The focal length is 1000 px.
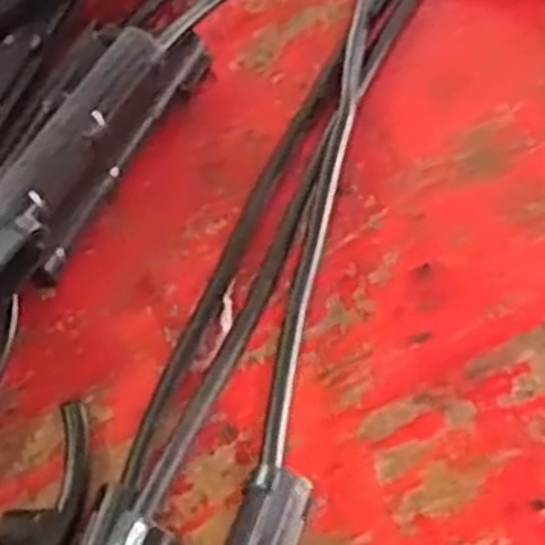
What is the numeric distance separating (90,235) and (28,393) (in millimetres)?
84

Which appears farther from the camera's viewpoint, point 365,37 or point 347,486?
point 365,37

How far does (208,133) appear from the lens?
20.59 inches

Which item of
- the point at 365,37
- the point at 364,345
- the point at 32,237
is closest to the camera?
the point at 32,237

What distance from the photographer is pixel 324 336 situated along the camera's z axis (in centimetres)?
47.7

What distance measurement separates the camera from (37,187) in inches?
17.15

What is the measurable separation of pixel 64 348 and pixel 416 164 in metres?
0.202

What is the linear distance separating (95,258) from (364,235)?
0.133 meters

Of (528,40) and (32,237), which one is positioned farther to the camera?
(528,40)

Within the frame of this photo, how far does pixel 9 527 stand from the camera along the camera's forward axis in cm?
41.4

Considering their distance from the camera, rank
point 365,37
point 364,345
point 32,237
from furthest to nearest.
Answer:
point 365,37
point 364,345
point 32,237

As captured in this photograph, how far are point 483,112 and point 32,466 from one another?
293mm

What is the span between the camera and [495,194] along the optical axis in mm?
517

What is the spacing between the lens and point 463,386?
472 millimetres

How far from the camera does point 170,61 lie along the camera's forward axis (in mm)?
487

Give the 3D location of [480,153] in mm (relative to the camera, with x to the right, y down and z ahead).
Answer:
(106, -62, 527)

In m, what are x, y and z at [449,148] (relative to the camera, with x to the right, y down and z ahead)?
(0.091, -0.064, 0.525)

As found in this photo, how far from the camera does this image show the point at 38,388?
0.453 meters

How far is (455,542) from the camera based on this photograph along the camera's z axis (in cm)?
44.3

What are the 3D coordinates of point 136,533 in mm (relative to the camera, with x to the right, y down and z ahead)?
(-51, 97, 380)

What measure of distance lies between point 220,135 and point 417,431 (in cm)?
18.0

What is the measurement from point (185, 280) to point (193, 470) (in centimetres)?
9.2

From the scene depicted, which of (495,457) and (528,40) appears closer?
(495,457)
